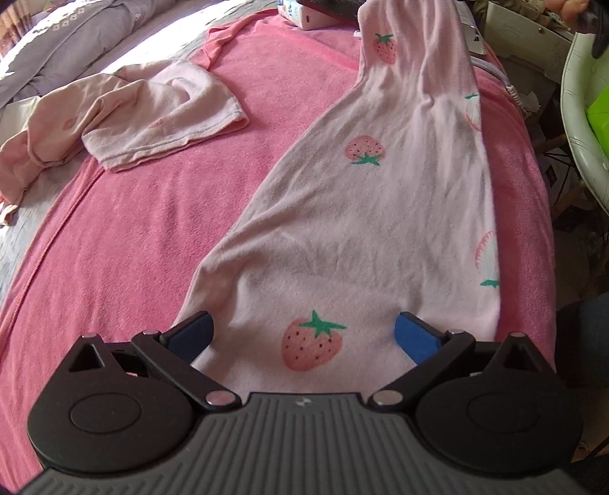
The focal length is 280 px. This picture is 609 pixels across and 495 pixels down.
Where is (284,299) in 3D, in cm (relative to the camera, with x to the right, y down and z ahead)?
(-1.3, 2.8, 15.5)

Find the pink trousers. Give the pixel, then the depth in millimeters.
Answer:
(365, 213), 175 millimeters

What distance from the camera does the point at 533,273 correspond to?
153 millimetres

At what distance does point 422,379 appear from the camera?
0.218 ft

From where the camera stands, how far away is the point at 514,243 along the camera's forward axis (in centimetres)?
16.5

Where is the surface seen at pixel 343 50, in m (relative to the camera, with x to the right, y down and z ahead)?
(0.050, -0.271, 0.324)

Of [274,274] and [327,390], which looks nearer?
[327,390]

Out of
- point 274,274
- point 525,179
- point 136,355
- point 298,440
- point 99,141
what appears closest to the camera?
point 298,440

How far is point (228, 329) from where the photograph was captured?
149 mm

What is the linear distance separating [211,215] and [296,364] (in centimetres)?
12.2

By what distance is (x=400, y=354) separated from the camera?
0.14 metres

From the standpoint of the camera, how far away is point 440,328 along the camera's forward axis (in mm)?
141

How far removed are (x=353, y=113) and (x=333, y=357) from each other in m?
0.18

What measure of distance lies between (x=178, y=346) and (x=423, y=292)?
0.13 metres

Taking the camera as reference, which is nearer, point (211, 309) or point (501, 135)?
point (211, 309)

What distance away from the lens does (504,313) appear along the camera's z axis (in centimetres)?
14.4

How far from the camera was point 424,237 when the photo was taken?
0.544 ft

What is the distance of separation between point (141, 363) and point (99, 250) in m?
0.17

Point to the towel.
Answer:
(152, 236)
